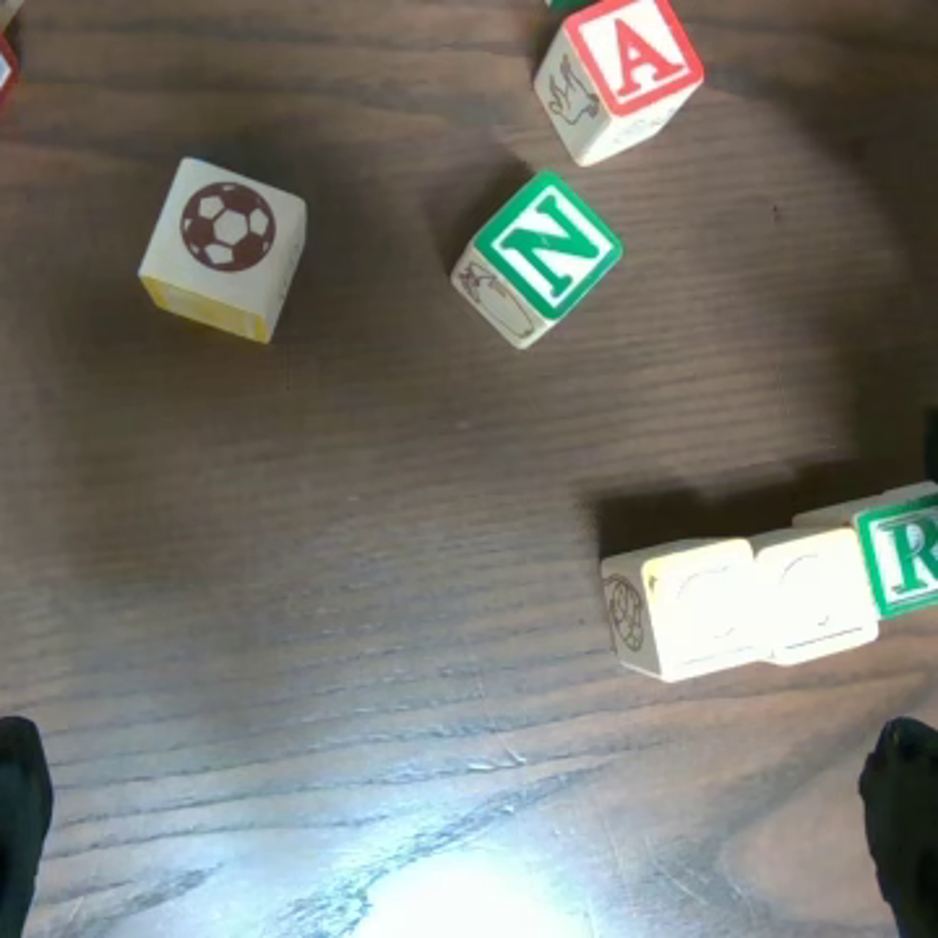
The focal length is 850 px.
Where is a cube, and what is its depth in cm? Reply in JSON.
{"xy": [225, 248], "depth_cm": 19.3}
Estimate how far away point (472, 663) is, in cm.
22.6
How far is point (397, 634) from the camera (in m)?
0.22
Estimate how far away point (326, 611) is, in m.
0.22
